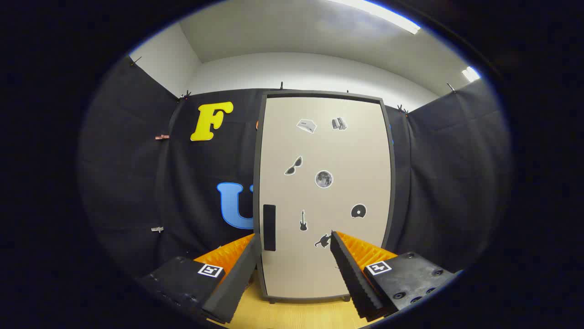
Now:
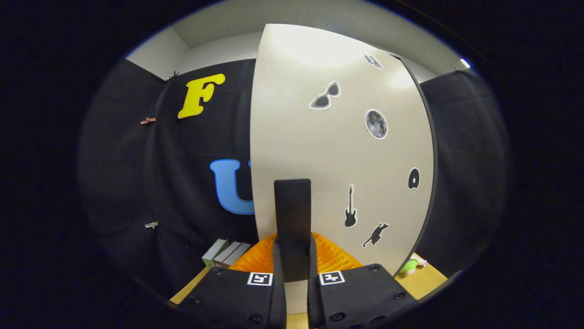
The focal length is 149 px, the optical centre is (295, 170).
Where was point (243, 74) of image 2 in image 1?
[249, 104]
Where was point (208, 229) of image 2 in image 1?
[209, 238]
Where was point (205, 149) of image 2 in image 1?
[214, 172]
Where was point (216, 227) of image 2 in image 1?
[216, 237]
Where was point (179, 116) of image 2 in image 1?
[191, 138]
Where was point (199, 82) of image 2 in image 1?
[210, 108]
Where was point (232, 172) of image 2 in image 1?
[236, 194]
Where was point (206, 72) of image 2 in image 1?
[217, 98]
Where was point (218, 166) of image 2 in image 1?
[224, 187]
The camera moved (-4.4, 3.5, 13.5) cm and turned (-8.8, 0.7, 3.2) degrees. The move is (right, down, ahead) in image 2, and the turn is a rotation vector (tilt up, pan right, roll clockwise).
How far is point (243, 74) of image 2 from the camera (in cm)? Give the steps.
Match in image 1: (249, 104)
Lens distortion: too large to triangulate
Depth by eye ≈ 66.4 cm
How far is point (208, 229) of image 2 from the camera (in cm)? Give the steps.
Match in image 1: (209, 238)
Lens distortion: too large to triangulate
Depth by eye ≈ 65.2 cm
